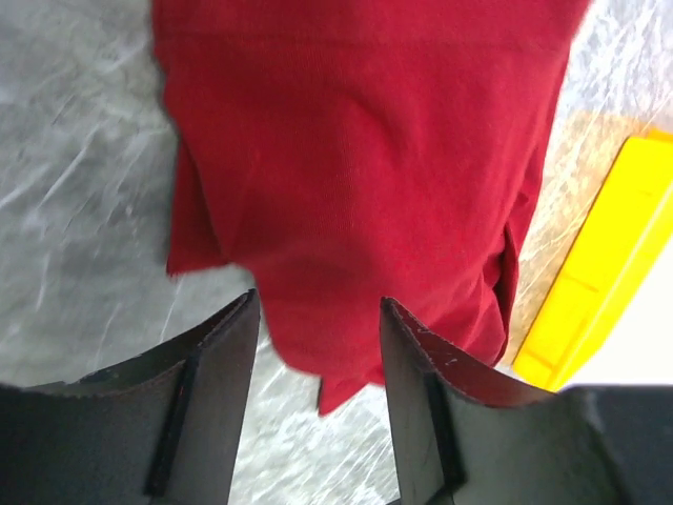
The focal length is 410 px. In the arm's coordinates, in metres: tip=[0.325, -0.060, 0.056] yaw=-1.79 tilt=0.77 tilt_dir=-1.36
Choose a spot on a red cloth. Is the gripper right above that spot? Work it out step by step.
Red cloth: pixel (363, 144)
Where the gripper would land: (278, 272)
Offset right in the picture ≈ 0.020 m
Offset up in the picture ≈ 0.055 m
Picture right, in the arm's axes = (cos(yaw), sin(yaw)) = (cos(-1.79), sin(-1.79)) = (-0.217, -0.976)
Picture up, in the arm's axes = (-sin(yaw), cos(yaw)) = (0.976, -0.217)
Move = offset right * picture right + offset up * picture up = 0.020 * (-0.217, -0.976) + 0.055 * (0.976, -0.217) = (0.049, -0.031) m
New position = tip + move = (0.325, -0.060) + (0.049, -0.031) = (0.374, -0.091) m
Distance to move = sqrt(0.049^2 + (-0.031)^2) = 0.058 m
Lined up (within 0.02 m)? 0.058 >= 0.02, so no
